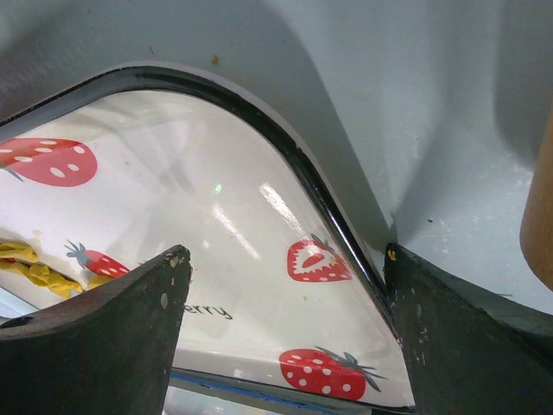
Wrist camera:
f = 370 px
how far away is point x=341, y=207 from the camera in this shot
I need it in centimeters. Just the number.
=> 13.2
In this image, is point x=100, y=351 over 10 centimetres away from the camera?
=> Nope
So how far away from us is point x=534, y=304 in this picture? I need it in centimeters. Just the number.
=> 14.2
How far from point x=48, y=276 is point x=100, y=351? I need it in centimeters. Just the number.
=> 25.9
Guess how far point x=91, y=23 is from the lens. I need it in centimeters. Just the number.
=> 11.1
Range to point x=165, y=289? I need it in centimeters. Just the number.
=> 12.0
Is point x=433, y=93 further away from the camera than point x=48, y=276?
=> Nope
